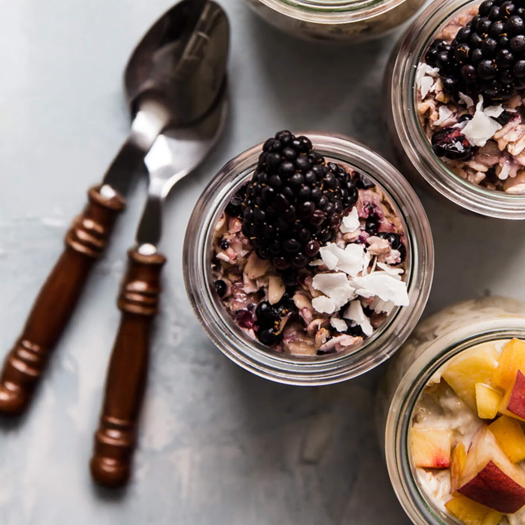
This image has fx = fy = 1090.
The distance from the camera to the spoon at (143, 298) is 36.4 centimetres.
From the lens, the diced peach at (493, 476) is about 30.8 centimetres away.
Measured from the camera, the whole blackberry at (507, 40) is 30.4 centimetres away.
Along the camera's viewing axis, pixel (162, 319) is 37.6 centimetres out.
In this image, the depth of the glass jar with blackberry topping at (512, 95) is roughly 32.4 centimetres.
